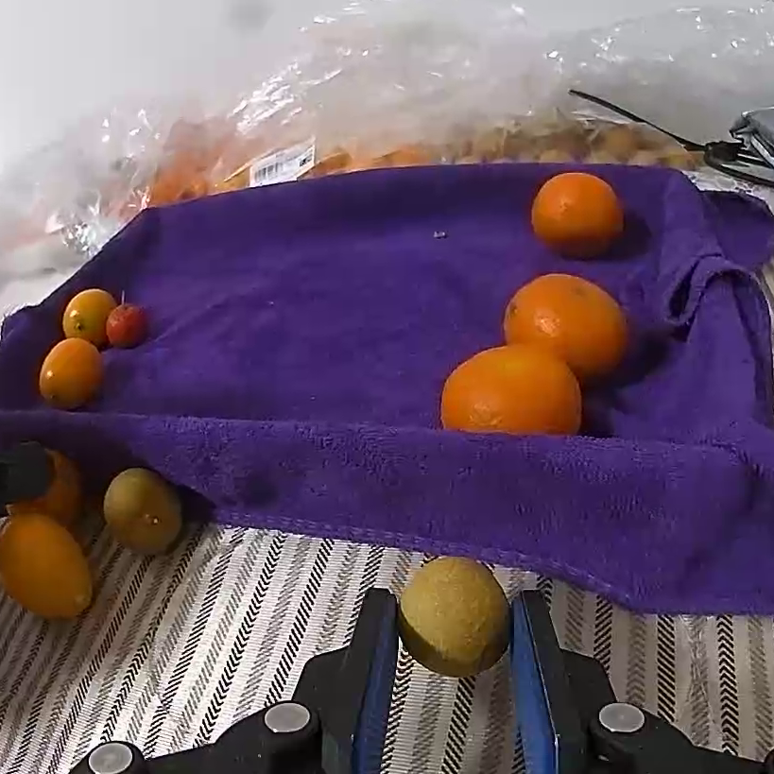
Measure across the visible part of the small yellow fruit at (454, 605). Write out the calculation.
Real size ~ 2.5 cm
Opposite edges: (454, 558), (454, 677)
Size in pixels = 677 - 558 = 119 px
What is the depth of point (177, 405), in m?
0.220
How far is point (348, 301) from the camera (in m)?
0.254
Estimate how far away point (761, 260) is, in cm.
23.7
